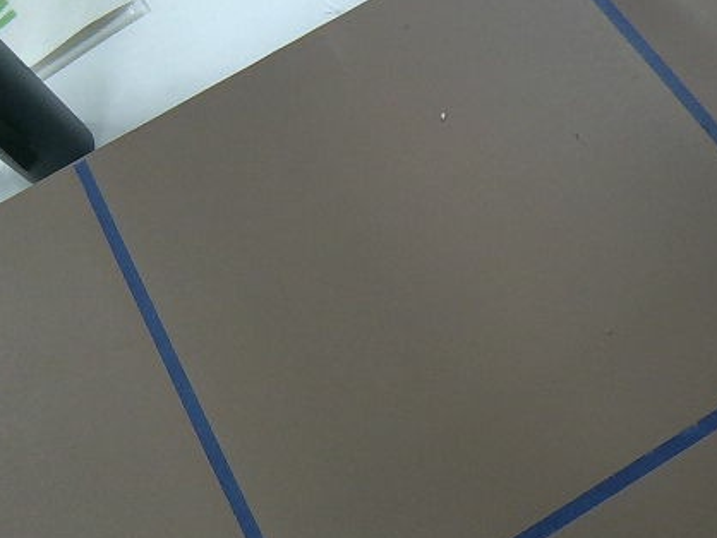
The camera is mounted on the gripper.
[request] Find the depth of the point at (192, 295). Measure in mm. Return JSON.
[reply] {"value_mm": 567}
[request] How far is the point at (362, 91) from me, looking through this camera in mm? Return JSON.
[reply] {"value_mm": 600}
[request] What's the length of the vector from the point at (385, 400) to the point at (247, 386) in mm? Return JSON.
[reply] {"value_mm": 93}
